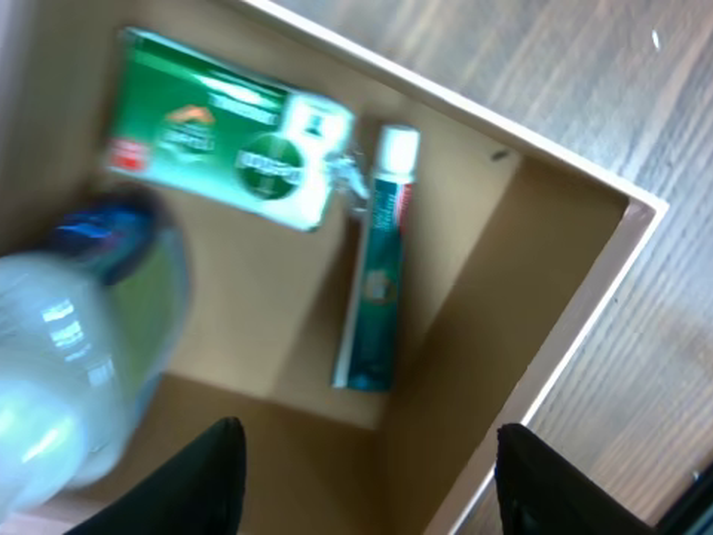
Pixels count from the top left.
how wide is the green packet @ <229, 135>, more than 10 cm? True or false?
false
Please estimate the real-world length of the green packet @ <229, 135>, taking its longest visible dimension. Round it.
~8 cm
What's the depth to the green packet @ <229, 135>? Round it.
~19 cm
